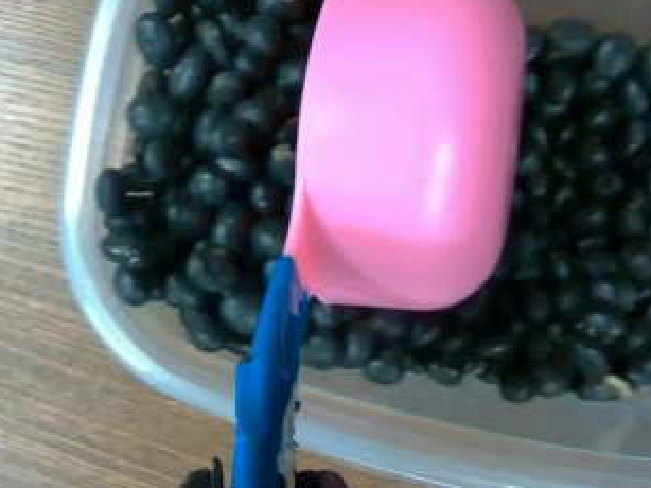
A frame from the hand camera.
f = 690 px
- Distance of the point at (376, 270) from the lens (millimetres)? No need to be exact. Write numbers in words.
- One hundred thirty-five millimetres.
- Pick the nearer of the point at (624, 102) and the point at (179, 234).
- The point at (179, 234).
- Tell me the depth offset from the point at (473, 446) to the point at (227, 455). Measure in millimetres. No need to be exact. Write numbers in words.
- Seventy-four millimetres.
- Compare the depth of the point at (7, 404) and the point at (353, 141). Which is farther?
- The point at (7, 404).
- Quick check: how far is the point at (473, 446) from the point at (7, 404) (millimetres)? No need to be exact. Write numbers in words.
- One hundred fifty-five millimetres.
